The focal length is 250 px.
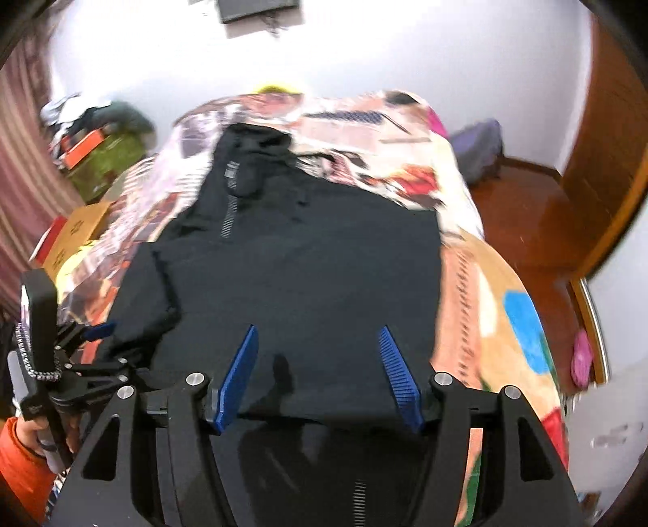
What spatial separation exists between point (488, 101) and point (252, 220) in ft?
5.220

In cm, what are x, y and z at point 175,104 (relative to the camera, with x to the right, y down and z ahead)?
(-87.2, -101.1, 111.7)

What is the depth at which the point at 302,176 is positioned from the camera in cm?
30.2

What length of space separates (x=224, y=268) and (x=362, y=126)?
0.476 m

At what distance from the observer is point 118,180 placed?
0.858 meters

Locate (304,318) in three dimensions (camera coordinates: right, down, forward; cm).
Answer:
(-1.1, 4.2, 20.7)

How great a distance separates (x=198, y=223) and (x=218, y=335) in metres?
0.199

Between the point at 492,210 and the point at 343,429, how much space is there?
52.83 inches

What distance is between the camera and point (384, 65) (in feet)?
3.124

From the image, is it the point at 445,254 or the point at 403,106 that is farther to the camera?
the point at 403,106

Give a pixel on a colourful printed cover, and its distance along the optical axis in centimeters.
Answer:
[486, 283], 22.7 centimeters

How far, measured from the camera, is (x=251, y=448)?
0.135 meters

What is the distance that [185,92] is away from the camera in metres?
1.062

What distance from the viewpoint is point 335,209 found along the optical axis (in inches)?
10.92

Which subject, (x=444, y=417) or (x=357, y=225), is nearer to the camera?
(x=444, y=417)

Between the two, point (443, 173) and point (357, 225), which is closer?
point (357, 225)

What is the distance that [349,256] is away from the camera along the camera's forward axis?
0.239 metres

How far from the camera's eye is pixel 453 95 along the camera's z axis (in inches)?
39.70
